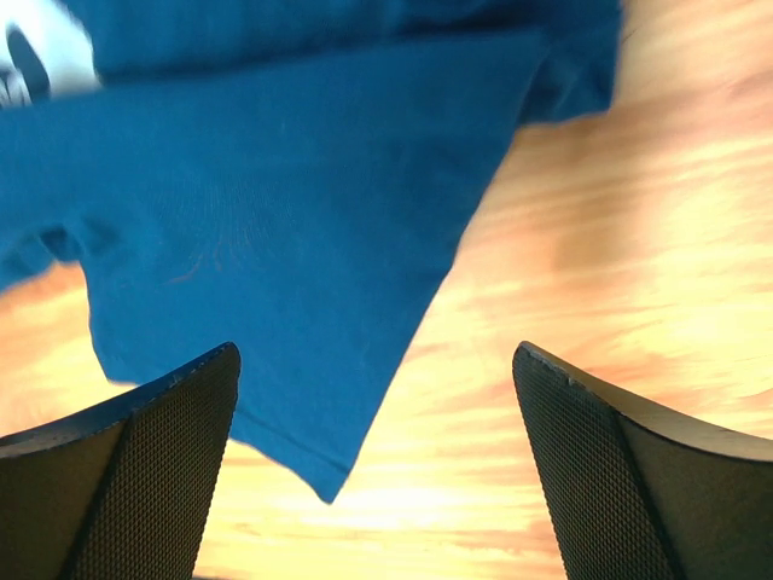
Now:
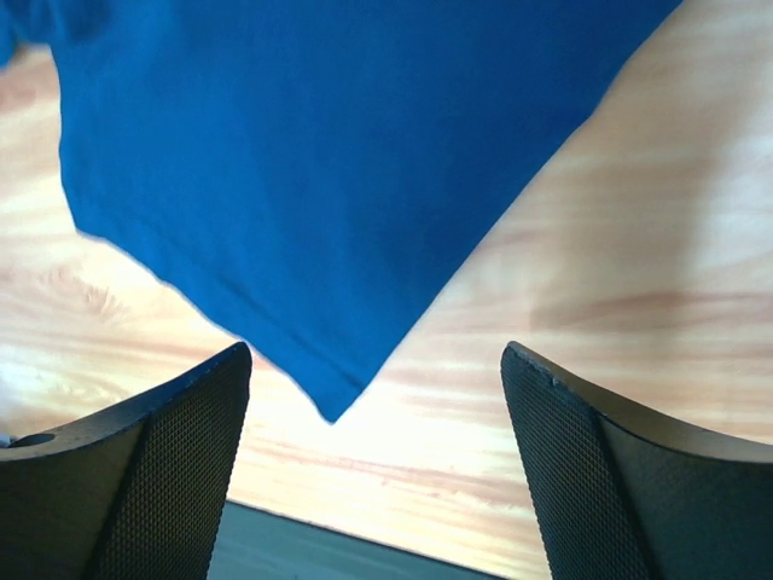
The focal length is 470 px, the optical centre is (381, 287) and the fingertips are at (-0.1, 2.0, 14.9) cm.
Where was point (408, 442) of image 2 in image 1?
[395, 510]
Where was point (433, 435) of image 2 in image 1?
[412, 501]
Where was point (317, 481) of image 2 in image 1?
[329, 554]
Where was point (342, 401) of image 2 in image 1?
[334, 485]
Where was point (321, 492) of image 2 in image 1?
[335, 563]
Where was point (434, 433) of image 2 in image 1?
[412, 499]
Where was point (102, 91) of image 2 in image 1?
[118, 284]
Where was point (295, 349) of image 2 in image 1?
[291, 448]
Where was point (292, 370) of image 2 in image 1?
[292, 464]
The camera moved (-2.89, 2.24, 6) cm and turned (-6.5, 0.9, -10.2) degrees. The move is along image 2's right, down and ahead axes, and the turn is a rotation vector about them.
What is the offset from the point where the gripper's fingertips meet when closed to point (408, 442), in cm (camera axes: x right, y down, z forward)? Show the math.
In image 1: (395, 510)
Lens distortion: small
With the camera's turn undone = (395, 510) rotated by (6.5, -0.9, 10.2) degrees = (354, 446)
Parallax in x = 354 - 408 = -54 px
Pixels from centre = 354 - 381 = -27 px
Depth = (focal length * move right - pixels from centre * move ahead) / parallax = (470 * (-2.89) - (-27) * 6) / (-54) = (-1358.3 - (-162)) / (-54) = -1196.3 / (-54) = 22.2 cm
Right of the camera = (x - centre x) * depth / focal length = (408 - 381) * 22.2 / 470 = 1.3 cm
Down from the camera = (y - centre y) * depth / focal length = (442 - 287) * 22.2 / 470 = 7.3 cm
Offset = (right, down, depth) - fingertips = (1.3, 7.3, 22.2) - (-0.1, 2.0, 14.9) = (1.4, 5.3, 7.3) cm
Between the fingers? no
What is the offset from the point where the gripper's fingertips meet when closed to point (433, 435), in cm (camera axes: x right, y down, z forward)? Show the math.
In image 1: (412, 501)
Lens distortion: small
With the camera's turn undone = (412, 501) rotated by (6.5, -0.9, 10.2) degrees = (371, 441)
Parallax in x = 371 - 433 = -62 px
Pixels from centre = 371 - 381 = -10 px
Depth = (focal length * move right - pixels from centre * move ahead) / parallax = (470 * (-2.89) - (-10) * 6) / (-62) = (-1358.3 - (-60)) / (-62) = -1298.3 / (-62) = 20.9 cm
Right of the camera = (x - centre x) * depth / focal length = (433 - 381) * 20.9 / 470 = 2.3 cm
Down from the camera = (y - centre y) * depth / focal length = (435 - 287) * 20.9 / 470 = 6.6 cm
Offset = (right, down, depth) - fingertips = (2.3, 6.6, 20.9) - (-0.1, 2.0, 14.9) = (2.4, 4.6, 6.0) cm
Between the fingers? no
